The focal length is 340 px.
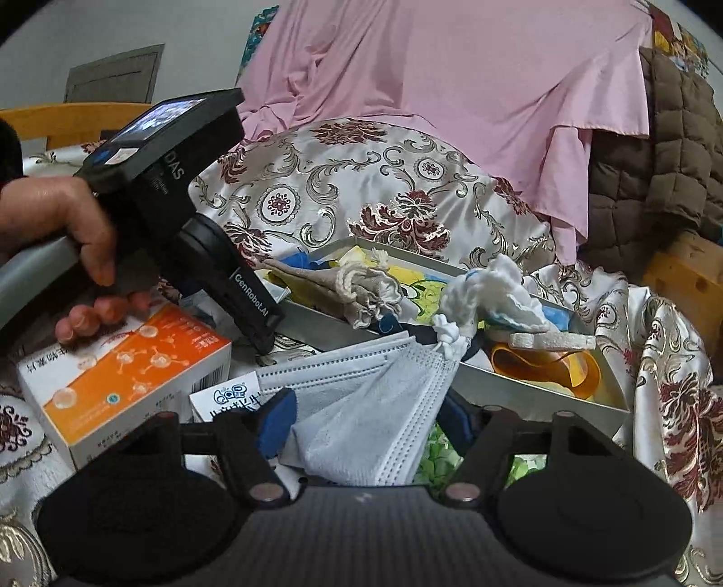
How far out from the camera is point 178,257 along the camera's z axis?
16.5 centimetres

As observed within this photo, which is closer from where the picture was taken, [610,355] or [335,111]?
[610,355]

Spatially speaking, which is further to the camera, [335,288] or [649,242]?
[649,242]

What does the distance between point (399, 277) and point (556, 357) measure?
0.266m

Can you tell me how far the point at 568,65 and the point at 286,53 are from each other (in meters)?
0.932

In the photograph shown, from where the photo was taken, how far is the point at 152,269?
6.95 inches

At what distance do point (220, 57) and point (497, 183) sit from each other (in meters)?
1.195

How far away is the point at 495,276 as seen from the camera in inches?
8.99

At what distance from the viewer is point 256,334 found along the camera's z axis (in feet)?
0.671

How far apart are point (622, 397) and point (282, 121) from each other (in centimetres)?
98.6

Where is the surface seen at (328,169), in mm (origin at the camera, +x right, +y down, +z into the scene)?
(-66, -253, 545)

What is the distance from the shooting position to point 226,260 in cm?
16.9

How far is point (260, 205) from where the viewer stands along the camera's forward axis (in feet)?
1.576

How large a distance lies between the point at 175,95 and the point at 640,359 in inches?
66.98

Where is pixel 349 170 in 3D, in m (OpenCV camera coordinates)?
(-0.030, -0.252, 0.552)

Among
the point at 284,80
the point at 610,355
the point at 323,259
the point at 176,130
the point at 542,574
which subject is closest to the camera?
the point at 542,574

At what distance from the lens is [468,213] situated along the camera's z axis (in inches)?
21.35

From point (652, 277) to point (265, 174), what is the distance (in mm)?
784

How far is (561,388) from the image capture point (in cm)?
22.8

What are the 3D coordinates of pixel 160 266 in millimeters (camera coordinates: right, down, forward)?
(-126, -29, 176)

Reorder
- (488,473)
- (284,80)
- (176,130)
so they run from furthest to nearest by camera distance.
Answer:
(284,80), (176,130), (488,473)

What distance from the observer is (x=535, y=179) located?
77.6cm

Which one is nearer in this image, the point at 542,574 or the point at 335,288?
the point at 542,574
